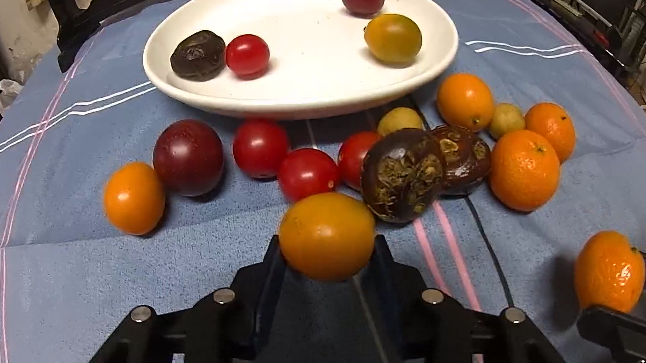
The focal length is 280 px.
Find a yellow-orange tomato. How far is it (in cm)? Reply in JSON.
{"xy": [327, 236], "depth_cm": 9.6}
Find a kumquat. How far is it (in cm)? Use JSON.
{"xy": [465, 101], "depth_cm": 14.8}
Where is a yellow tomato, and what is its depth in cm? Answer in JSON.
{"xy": [393, 38], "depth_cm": 17.2}
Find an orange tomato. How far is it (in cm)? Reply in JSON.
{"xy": [133, 198], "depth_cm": 11.3}
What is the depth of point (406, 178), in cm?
10.7
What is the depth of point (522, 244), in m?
0.124
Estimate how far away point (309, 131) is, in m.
0.167
